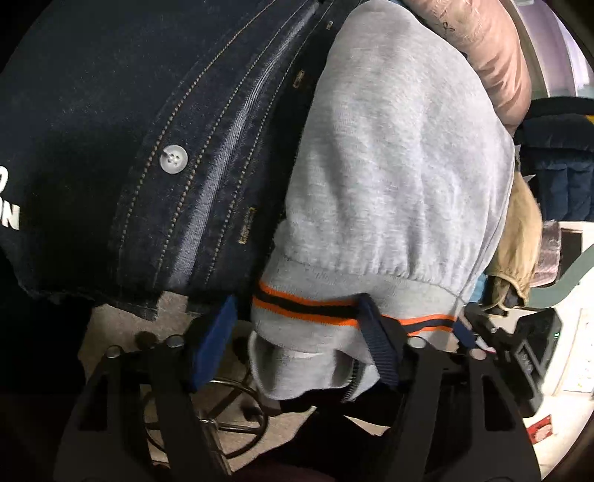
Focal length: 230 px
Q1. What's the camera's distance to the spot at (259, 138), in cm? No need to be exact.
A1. Around 11 cm

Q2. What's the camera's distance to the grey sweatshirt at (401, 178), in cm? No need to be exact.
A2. Around 9 cm

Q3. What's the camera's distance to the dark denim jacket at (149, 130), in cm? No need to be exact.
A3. Around 8 cm

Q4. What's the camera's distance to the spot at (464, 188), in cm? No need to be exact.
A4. Around 13 cm

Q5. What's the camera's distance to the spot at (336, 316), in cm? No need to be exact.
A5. Around 11 cm

